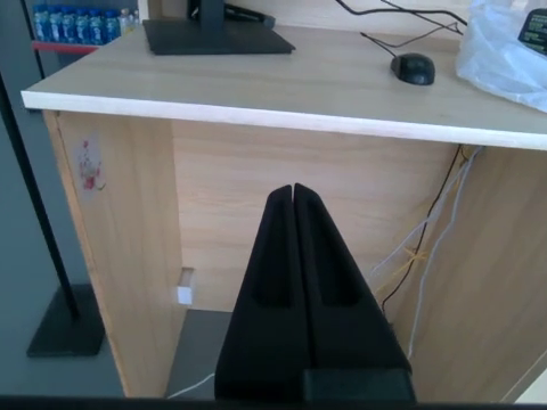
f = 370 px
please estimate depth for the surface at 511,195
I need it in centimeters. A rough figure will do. roughly 71 cm
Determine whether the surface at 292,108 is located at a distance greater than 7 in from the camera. yes
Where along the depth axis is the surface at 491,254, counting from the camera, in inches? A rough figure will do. roughly 30 in
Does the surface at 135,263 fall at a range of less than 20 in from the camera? no
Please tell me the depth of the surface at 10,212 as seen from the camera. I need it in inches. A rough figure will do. roughly 56 in
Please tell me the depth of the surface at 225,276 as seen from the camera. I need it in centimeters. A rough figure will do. roughly 108 cm
